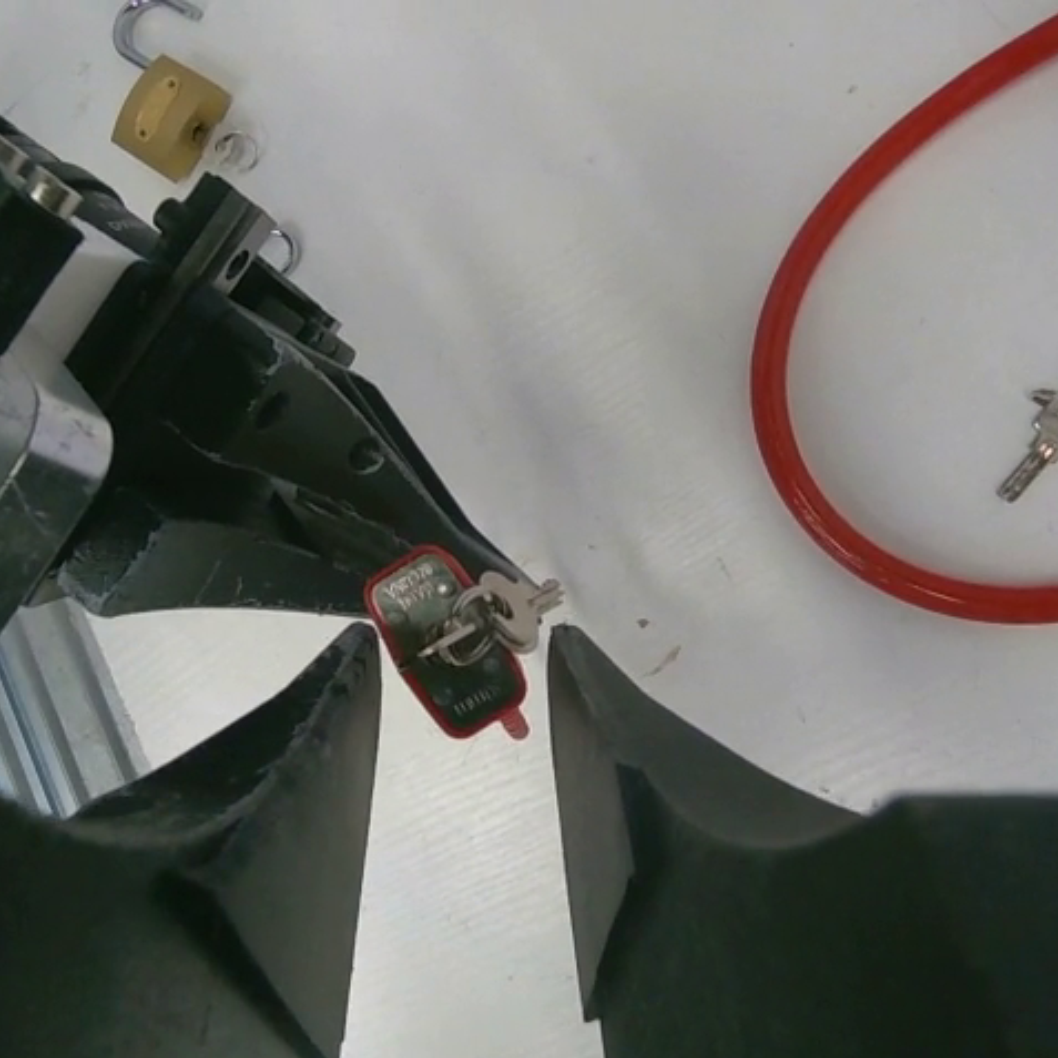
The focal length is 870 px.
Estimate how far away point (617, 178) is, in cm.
34.0
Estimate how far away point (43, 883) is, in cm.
3.7
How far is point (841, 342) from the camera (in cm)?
31.0
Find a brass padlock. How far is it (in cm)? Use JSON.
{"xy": [171, 112], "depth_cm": 39.1}
